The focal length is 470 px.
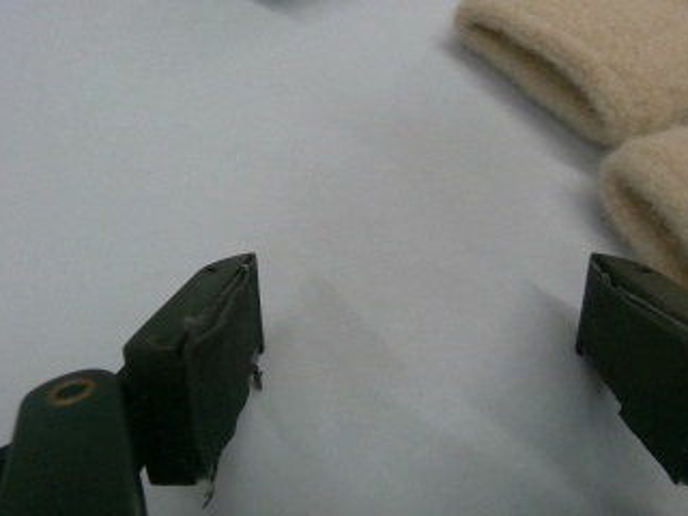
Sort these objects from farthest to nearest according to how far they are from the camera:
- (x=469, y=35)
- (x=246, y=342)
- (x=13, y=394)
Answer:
(x=469, y=35) → (x=13, y=394) → (x=246, y=342)

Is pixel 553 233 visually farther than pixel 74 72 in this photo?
No

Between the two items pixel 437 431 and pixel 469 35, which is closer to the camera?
pixel 437 431

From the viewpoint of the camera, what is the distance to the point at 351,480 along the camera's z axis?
9.3 cm

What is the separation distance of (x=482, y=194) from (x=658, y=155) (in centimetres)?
4.2

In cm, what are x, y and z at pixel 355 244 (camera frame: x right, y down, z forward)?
(0.3, -0.4, 11.9)

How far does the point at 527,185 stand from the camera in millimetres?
123

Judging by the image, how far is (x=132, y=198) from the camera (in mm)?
133

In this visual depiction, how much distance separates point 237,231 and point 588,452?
0.096 m

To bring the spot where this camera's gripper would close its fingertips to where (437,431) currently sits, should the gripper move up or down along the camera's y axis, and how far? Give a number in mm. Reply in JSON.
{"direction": "down", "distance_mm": 30}

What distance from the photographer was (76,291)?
0.120 meters

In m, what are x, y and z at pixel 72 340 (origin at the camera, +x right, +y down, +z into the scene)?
(-0.063, 0.019, 0.114)

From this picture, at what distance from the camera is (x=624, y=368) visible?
7.3 centimetres

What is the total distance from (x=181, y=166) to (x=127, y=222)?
22 millimetres

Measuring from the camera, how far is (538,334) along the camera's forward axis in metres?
0.103

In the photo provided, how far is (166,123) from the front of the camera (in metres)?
0.146

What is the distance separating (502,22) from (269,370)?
114 mm

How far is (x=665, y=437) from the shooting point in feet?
0.212

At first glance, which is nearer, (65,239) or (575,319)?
(575,319)

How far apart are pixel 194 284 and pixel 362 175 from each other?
6.4cm

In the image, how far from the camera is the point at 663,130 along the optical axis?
0.111m

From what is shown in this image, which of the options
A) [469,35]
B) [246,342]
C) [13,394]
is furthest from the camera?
[469,35]

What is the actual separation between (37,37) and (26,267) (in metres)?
0.097

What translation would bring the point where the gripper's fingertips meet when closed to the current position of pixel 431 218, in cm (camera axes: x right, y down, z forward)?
(0.5, -1.7, 1.0)

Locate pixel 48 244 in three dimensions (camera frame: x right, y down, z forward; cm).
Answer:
(-7.7, -0.4, 12.8)

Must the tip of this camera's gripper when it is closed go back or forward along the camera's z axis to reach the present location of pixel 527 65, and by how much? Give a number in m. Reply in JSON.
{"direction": "forward", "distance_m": 0.020}

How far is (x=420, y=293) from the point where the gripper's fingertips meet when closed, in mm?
2
